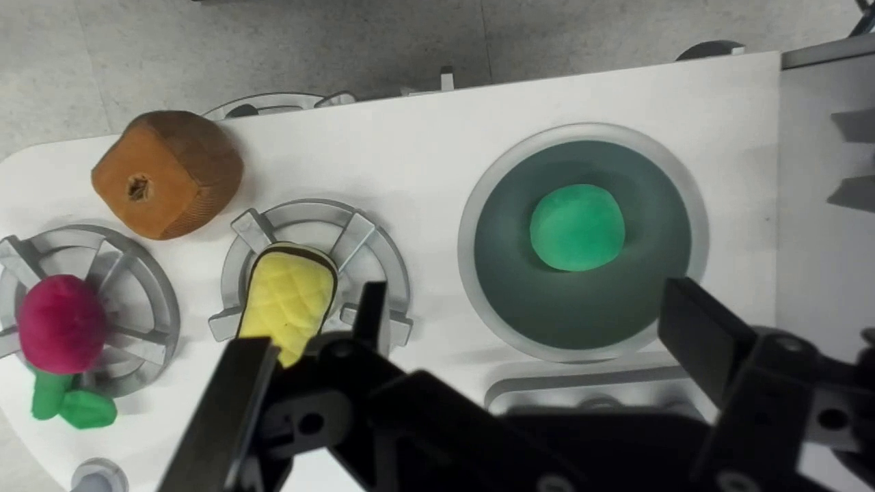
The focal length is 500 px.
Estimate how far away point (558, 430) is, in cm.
8.9
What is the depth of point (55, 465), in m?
0.407
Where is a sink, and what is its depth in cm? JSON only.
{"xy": [581, 310], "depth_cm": 36.0}
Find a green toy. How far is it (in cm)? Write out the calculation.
Position in the image: (577, 227)
Opposite edges: (529, 227), (625, 227)
Apparent span = 625 − 529 = 96 px
True span ≈ 6.5 cm
Distance from the camera = focal length × true span / apparent span = 500 × 6.5 / 96 = 33.9 cm
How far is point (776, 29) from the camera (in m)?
0.807
